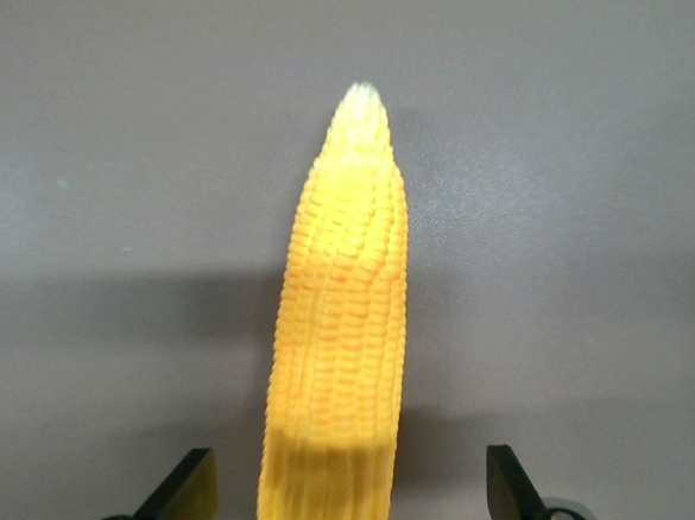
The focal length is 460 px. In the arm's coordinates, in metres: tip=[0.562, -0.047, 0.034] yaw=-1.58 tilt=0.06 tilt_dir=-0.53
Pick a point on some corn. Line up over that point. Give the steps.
Corn: at (339, 344)
Where the gripper would land: (352, 454)
Error right in the picture ~ -0.003 m
Error up in the picture ~ 0.042 m
Picture right, in the arm's axes = (cos(yaw), sin(yaw)) = (cos(-1.58), sin(-1.58)) = (-0.009, -1.000)
Picture up, in the arm's axes = (-sin(yaw), cos(yaw)) = (1.000, -0.009)
Move = error right * picture right + error up * picture up = -0.003 * (-0.009, -1.000) + 0.042 * (1.000, -0.009) = (0.042, 0.003) m
Target = tip + move = (0.562, -0.047) + (0.042, 0.003) = (0.604, -0.044) m
Length of the move = sqrt(0.042**2 + 0.003**2) = 0.042 m
Lined up before moving (within 0.02 m)? 0.042 >= 0.02, so no
